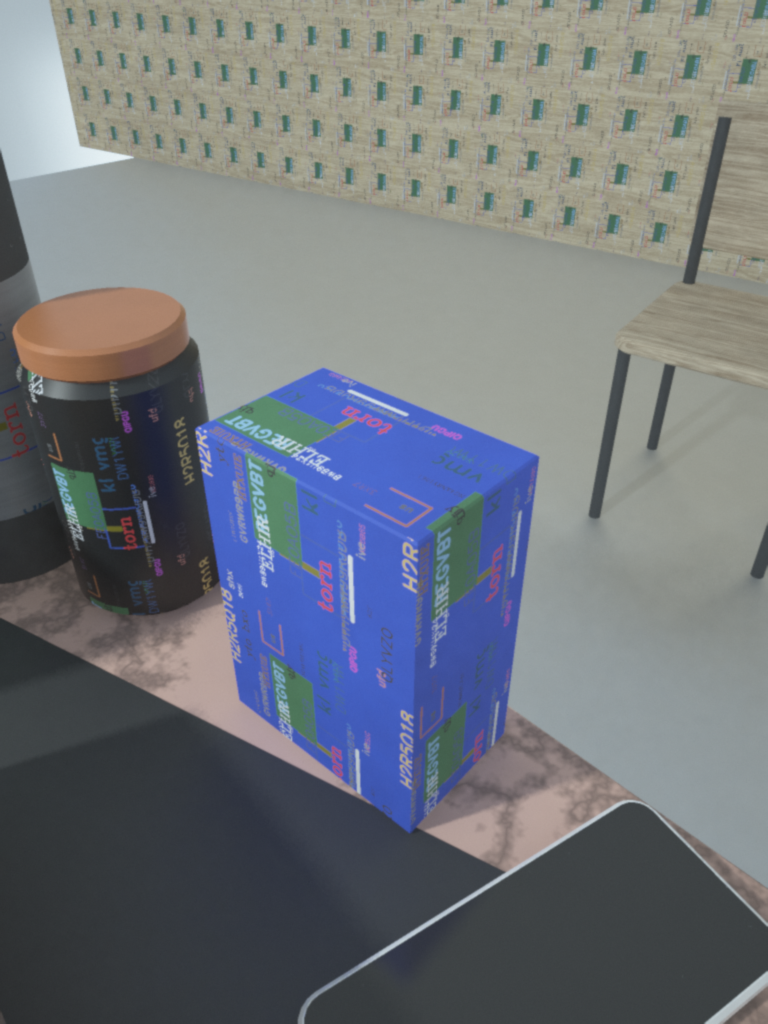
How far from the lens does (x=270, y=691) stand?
338mm

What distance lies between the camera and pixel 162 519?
0.375 meters

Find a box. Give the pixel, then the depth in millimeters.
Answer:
(370, 580), 252 millimeters

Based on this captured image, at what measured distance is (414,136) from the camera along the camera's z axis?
12.363 feet

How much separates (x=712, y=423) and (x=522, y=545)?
2.223 metres

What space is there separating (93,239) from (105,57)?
1.740 meters

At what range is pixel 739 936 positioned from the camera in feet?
0.893

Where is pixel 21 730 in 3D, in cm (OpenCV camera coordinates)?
(-15.8, 9.5, 35.3)

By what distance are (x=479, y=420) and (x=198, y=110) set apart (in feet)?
10.369

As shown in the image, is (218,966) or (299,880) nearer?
(218,966)

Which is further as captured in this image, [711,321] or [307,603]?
[711,321]

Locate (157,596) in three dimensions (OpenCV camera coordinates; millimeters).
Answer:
(-111, 41, 398)

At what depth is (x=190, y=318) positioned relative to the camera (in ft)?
9.615

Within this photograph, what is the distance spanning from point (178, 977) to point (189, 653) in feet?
0.493

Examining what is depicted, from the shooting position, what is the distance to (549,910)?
279 mm

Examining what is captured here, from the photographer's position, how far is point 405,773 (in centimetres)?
29.2

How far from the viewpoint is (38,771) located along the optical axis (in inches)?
13.22

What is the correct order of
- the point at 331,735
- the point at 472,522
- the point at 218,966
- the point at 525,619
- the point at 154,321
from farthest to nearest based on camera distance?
the point at 525,619
the point at 154,321
the point at 331,735
the point at 218,966
the point at 472,522
